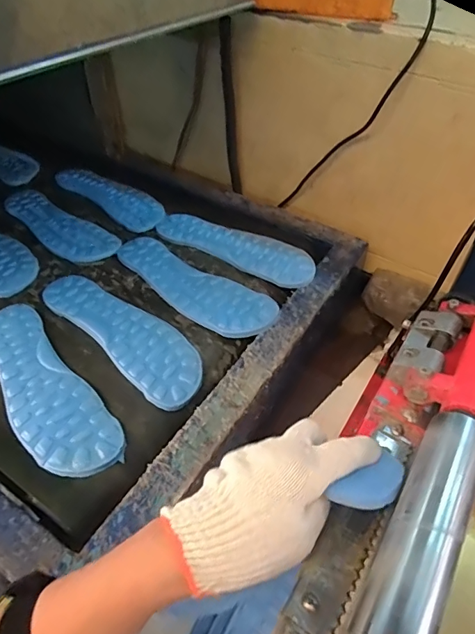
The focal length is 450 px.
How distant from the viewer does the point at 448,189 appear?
2.013 ft

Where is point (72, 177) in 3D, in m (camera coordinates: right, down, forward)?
(-0.304, -0.256, 0.823)

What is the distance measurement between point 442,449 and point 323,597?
0.386ft

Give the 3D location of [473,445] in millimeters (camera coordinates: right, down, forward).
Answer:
(155, 84, 299)

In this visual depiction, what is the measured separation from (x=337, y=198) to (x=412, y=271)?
16.1 centimetres

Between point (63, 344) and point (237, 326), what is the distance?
210 mm

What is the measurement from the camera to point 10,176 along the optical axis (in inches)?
33.53

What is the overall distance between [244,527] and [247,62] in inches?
25.11

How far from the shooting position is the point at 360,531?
0.997 feet

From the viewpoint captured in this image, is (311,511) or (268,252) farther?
(268,252)

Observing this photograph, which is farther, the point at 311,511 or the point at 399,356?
the point at 399,356

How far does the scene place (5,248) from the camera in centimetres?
66.0

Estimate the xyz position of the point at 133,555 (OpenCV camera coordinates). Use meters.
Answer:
(-0.059, 0.136, 0.260)

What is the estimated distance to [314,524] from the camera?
27.6 centimetres

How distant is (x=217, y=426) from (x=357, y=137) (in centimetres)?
43.7

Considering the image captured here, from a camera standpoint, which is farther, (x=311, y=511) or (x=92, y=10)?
(x=92, y=10)

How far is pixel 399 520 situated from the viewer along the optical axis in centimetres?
26.5

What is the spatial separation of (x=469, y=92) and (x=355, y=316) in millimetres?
348

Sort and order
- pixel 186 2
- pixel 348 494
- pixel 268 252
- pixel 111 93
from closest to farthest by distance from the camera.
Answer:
pixel 348 494
pixel 186 2
pixel 268 252
pixel 111 93

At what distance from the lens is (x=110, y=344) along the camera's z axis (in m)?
0.538

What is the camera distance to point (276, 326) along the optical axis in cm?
55.6

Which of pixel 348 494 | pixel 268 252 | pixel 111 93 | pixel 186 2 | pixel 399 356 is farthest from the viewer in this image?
pixel 111 93

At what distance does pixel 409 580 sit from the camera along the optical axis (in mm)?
241
